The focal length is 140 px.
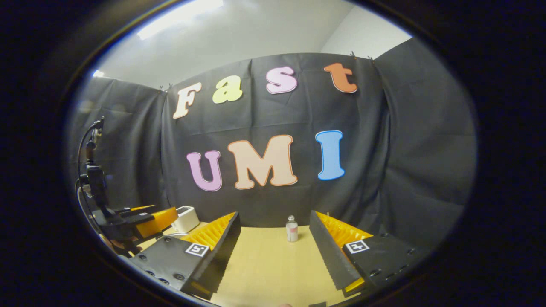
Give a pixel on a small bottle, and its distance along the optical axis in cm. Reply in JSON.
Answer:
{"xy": [291, 229], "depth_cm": 60.6}

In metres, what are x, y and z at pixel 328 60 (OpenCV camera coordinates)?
(0.410, -0.821, 0.715)

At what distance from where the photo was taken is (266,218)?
0.804m

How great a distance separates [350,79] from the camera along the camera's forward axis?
0.712 m

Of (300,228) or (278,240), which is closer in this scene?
(278,240)

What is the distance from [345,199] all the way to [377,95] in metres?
0.853

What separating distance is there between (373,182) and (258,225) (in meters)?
0.840

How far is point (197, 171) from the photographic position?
2.664ft

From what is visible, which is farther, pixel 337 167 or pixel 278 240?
pixel 337 167

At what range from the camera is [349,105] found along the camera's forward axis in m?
0.726

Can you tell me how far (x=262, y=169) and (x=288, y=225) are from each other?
0.386 m

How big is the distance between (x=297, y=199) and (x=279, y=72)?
95.1 centimetres

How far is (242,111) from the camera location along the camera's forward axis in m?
0.776

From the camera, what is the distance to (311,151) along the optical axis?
0.763m

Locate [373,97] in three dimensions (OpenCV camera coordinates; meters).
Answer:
(0.699, -0.475, 0.669)

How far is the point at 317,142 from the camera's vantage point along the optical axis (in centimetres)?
75.9

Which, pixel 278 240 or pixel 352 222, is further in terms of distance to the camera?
pixel 352 222

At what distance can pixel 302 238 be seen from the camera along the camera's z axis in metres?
0.643
